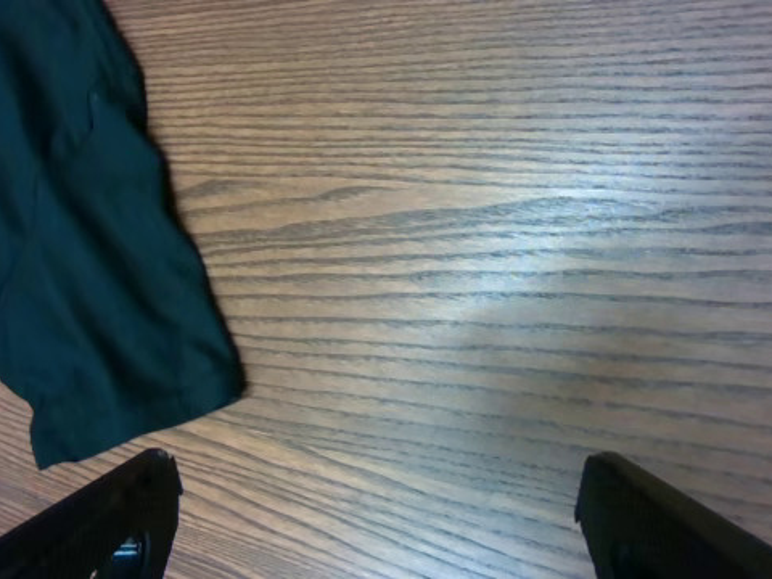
Q1. Is the fabric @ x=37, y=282 to the gripper's left or to its right? Tell me briefly.
A1. Left, that's it.

Q2. From where this photo was taken, how far away is the fabric? Answer in a sentence.
A2. It's about 29.8 centimeters away.

